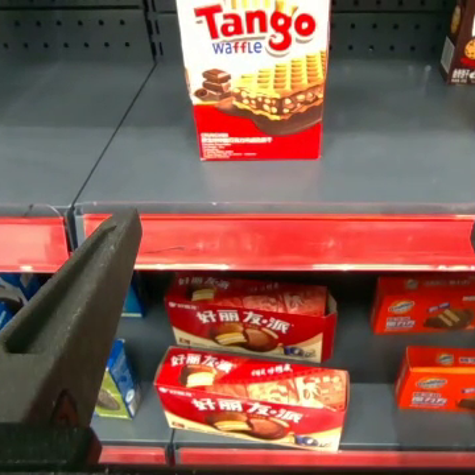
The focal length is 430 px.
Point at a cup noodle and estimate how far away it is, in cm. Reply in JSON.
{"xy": [268, 318], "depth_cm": 60.7}
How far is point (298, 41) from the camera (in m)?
0.284
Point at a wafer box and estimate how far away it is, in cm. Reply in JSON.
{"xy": [453, 380], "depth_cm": 55.1}
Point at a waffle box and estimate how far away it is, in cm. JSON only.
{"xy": [232, 396], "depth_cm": 51.4}
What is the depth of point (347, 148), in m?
0.355
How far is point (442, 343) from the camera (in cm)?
68.6
